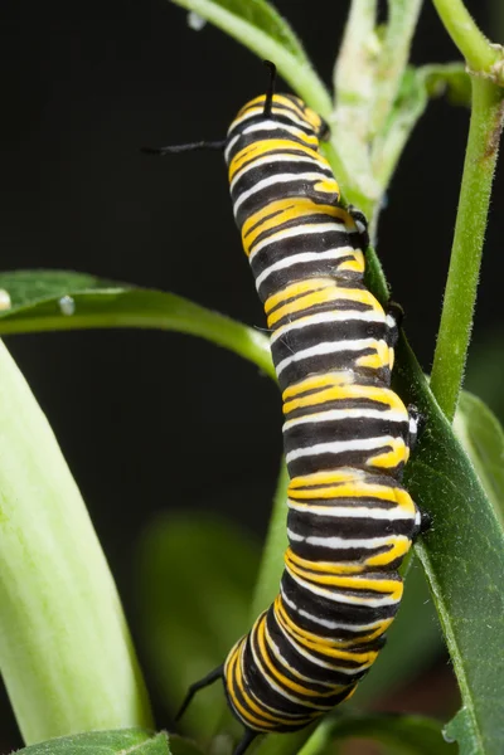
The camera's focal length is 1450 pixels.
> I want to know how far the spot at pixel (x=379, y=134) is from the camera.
Depth: 10.9 centimeters.
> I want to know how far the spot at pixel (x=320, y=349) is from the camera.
Depth: 9.5 centimeters.
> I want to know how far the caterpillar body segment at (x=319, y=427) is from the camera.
Depth: 9.4 centimeters.
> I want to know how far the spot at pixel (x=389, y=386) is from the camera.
Depth: 9.6 centimeters.
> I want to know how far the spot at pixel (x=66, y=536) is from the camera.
Depth: 9.4 centimeters.
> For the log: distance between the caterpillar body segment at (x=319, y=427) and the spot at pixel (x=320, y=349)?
That's roughly 0.5 centimeters.
